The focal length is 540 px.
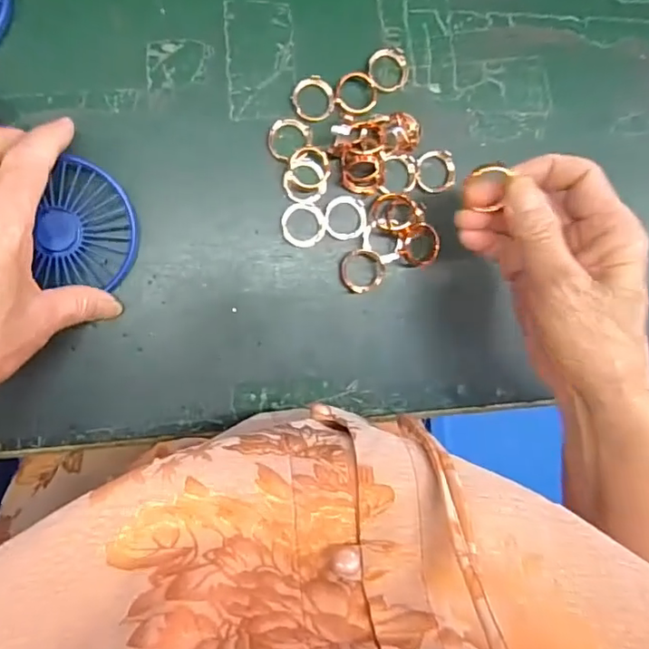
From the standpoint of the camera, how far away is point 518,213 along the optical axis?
0.294 meters

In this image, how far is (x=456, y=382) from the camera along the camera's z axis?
378 mm

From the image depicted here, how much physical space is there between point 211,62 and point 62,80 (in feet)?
0.305

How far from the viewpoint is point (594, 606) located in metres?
0.215

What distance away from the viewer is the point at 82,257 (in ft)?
0.993

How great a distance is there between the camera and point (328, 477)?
233 millimetres

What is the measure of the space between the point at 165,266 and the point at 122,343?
2.14 inches

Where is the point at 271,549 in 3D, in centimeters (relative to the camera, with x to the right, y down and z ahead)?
(-2.2, 8.9, 22.0)

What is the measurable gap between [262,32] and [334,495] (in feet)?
0.931

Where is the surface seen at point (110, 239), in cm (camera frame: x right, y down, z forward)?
(-12.9, -5.1, 30.9)

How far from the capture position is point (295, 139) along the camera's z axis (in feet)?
1.123

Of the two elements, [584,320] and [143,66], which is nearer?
[584,320]

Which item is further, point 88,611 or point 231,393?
point 231,393

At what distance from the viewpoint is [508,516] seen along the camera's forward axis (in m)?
0.231

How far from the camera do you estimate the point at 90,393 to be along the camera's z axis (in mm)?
319

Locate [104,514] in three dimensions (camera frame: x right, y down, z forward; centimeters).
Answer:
(-8.5, 7.2, 20.5)

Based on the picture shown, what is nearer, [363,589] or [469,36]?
[363,589]

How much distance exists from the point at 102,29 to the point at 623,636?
39.3cm

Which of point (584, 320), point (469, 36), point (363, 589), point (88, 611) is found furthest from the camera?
point (469, 36)

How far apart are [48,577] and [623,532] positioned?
0.925 ft

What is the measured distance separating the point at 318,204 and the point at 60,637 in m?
0.257

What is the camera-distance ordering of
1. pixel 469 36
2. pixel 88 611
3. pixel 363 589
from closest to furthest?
pixel 88 611, pixel 363 589, pixel 469 36

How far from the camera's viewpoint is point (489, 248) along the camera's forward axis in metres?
0.321
